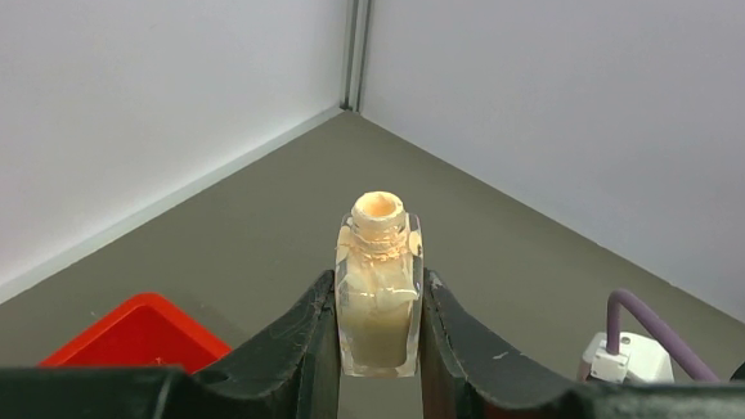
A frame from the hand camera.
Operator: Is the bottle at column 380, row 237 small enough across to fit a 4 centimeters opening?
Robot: yes
